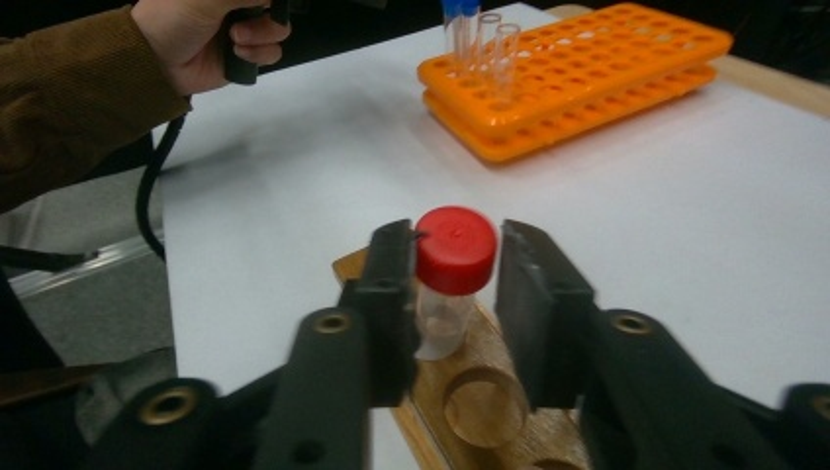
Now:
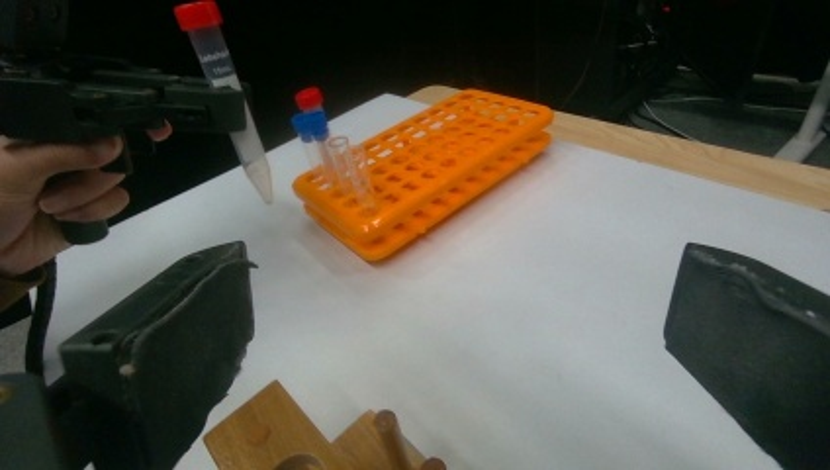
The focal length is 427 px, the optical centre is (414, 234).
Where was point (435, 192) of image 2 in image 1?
[576, 102]
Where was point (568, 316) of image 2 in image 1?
[706, 261]
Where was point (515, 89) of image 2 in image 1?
hidden
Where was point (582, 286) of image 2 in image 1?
[728, 236]
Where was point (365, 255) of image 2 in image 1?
[482, 153]
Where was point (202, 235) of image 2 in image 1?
[312, 107]
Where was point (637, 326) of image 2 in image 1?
[792, 290]
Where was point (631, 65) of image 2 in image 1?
[795, 34]
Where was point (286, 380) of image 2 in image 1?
hidden
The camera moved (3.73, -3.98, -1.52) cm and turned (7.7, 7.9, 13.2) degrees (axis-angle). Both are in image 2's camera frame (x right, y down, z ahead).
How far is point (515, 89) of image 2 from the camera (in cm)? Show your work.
In image 1: hidden, so can't triangulate
Depth ≈ 159.9 cm
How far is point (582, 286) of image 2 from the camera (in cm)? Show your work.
In image 1: (728, 236)
Lens distortion: small
Without the rotation = (728, 236) rotated by (-7.7, -7.9, -13.2) degrees = (645, 231)
Parallax in x = 645 - 582 = 63 px
Pixels from centre = 645 - 414 = 231 px
Depth = (focal length · move right - pixels from centre · move ahead) / parallax = (427 · 3.73 - 231 · (-1.52)) / 63 = (1592.71 - (-351.12)) / 63 = 1943.83 / 63 = 30.9 cm
